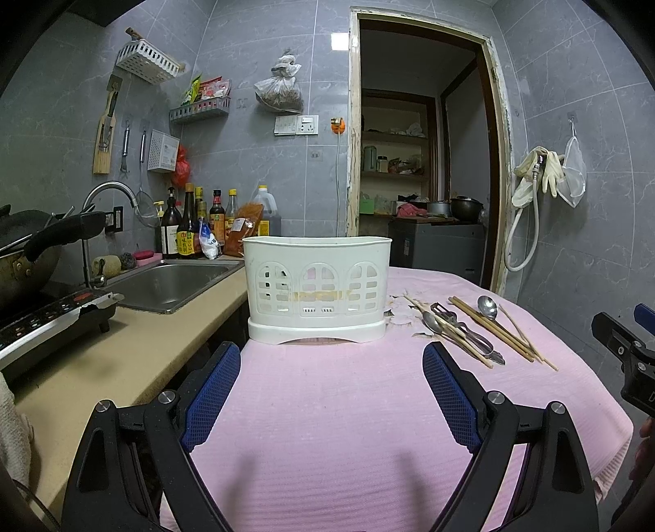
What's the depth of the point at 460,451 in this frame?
Around 13.6 cm.
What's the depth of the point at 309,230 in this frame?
Around 96.0 cm.
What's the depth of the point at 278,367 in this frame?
Around 25.3 cm.
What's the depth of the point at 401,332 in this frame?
Around 33.8 cm.
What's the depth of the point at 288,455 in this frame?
Around 14.2 cm.
